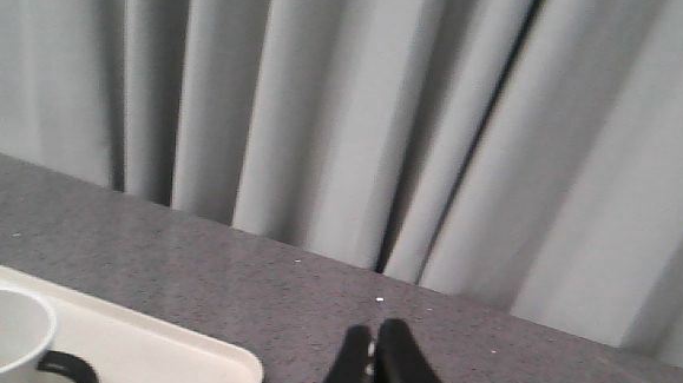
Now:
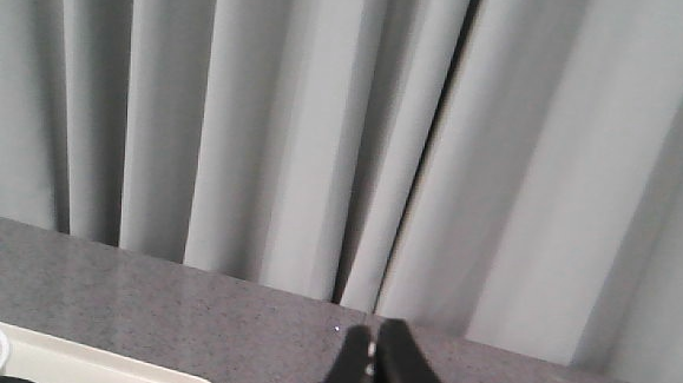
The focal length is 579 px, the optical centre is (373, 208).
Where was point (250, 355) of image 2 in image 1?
[292, 324]
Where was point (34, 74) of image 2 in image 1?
[86, 34]
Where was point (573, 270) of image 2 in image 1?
[629, 252]
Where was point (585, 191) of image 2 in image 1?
[648, 170]
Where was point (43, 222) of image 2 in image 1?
[100, 177]
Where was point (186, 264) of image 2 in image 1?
[235, 226]
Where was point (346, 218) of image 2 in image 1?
[391, 188]
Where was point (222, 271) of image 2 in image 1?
[269, 235]
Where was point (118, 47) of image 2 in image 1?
[167, 7]
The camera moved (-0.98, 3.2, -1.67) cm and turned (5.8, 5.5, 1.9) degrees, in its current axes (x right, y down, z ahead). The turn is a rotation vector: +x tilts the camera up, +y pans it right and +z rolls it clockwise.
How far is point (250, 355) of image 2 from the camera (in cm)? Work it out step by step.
Match in image 1: (292, 324)
Lens distortion: small
With the camera's turn undone = (292, 324) rotated by (-5.8, -5.5, -1.9) degrees = (236, 393)
Shift in y = 393 − 355 = 38 px
Pixels from centre = 393 − 208 = 185 px
Depth = (focal length × move down − pixels from centre × move ahead) / shift = (579 × 3.2 − 185 × (-1.67)) / 38 = (1852.8 − (-308.95)) / 38 = 2161.75 / 38 = 56.9 cm
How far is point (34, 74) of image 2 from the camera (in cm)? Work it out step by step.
Match in image 1: (86, 34)
Lens distortion: small
With the camera's turn undone = (86, 34) rotated by (-5.8, -5.5, -1.9) degrees = (16, 99)
Shift in y = 99 − 74 = 25 px
Pixels from centre = 99 − 208 = -109 px
Depth = (focal length × move down − pixels from centre × move ahead) / shift = (579 × 3.2 − (-109) × (-1.67)) / 25 = (1852.8 − 182.03) / 25 = 1670.77 / 25 = 66.8 cm
